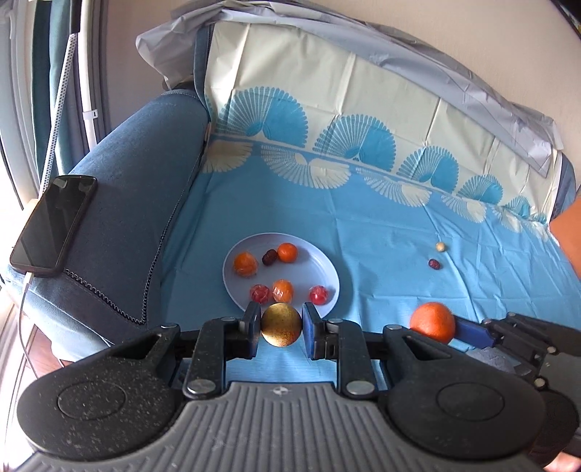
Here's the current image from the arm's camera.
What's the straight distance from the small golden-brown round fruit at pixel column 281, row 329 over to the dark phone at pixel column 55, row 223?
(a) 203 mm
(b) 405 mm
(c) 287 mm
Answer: (c)
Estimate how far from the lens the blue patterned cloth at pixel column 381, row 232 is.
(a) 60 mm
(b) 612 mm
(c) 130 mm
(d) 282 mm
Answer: (b)
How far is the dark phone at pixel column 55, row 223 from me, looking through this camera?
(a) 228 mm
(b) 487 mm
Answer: (a)
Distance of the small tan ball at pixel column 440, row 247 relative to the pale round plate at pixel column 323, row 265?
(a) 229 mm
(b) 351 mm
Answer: (b)
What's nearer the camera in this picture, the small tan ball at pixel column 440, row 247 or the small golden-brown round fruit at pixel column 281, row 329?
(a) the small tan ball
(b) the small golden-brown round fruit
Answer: (b)
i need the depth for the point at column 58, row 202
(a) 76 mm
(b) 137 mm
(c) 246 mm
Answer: (c)
